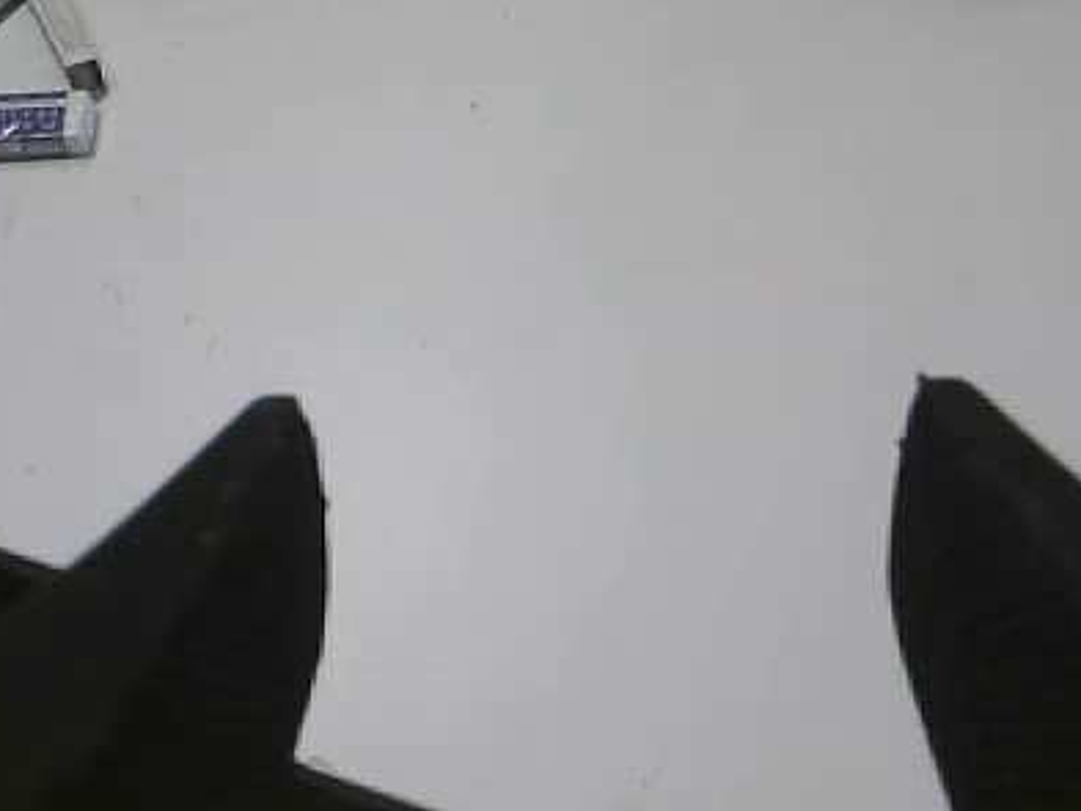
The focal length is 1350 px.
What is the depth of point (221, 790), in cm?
9.3
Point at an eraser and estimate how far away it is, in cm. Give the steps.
Position in the image: (23, 125)
Opposite edges: (9, 96), (12, 162)
Size in the image = sqrt((12 - 9)^2 + (162 - 96)^2) = 66 px
Real size: about 2.1 cm
Depth = focal length * real size / size in the image = 1350 * 2.1 / 66 = 43.0 cm
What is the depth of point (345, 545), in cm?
35.3
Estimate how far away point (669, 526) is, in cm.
36.0
